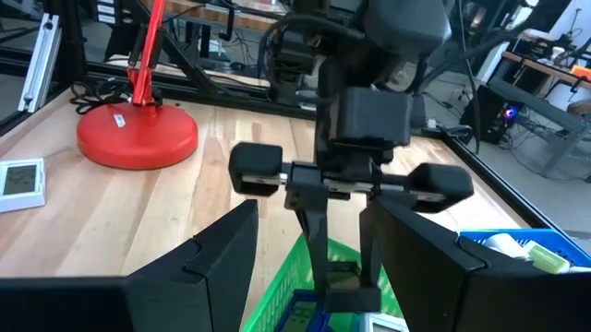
relative position of the green tray near (292,279) wrt fingertips in gripper coords Answer: left 0.013 m, then down 0.125 m, then forward 0.106 m
If the hand keeps moving straight where it points, how far until the fingertips are level with the small screen-like rectangle near (21,175)? Answer: ~0.177 m
find the forward offset of the blue tray near (548,238) from the fingertips along the tool axis Answer: ~0.196 m
Horizontal and vertical move so the jaws point at the blue tray near (548,238)? Answer: right 0.283 m, then down 0.147 m
How big is the sideways gap from the hand to the small screen-like rectangle near (21,175), and which way? Answer: left 0.282 m
